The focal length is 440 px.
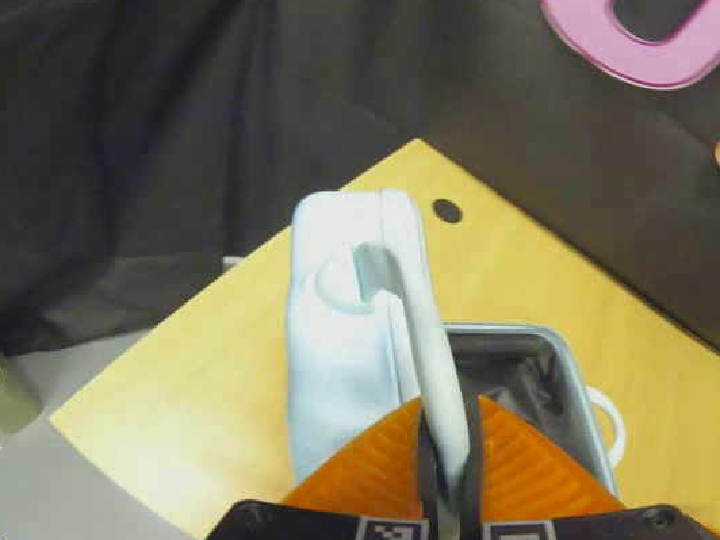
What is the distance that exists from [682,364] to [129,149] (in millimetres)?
1101

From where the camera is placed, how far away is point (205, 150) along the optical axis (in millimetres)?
841

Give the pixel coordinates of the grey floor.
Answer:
[43, 517]

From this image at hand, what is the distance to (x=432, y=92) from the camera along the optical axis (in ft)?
2.211

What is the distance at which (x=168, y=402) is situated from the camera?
360mm

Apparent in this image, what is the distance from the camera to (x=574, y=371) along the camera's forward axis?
0.450m

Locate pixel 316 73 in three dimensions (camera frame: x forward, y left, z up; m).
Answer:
(0.749, 0.101, 0.416)

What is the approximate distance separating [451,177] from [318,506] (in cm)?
71.7

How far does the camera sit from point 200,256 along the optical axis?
3.506 feet

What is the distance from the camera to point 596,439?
390 mm

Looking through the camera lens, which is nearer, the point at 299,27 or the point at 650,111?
the point at 650,111

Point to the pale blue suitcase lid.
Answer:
[348,328]

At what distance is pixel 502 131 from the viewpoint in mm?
651

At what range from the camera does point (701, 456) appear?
48.3 centimetres

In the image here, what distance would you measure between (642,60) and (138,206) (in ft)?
3.085

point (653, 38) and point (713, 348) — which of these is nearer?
point (653, 38)

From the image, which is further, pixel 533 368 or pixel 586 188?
pixel 586 188

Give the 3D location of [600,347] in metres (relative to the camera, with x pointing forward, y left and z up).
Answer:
(0.590, -0.363, -0.146)

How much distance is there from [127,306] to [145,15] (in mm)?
750

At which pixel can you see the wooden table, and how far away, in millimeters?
[213,382], 388 millimeters
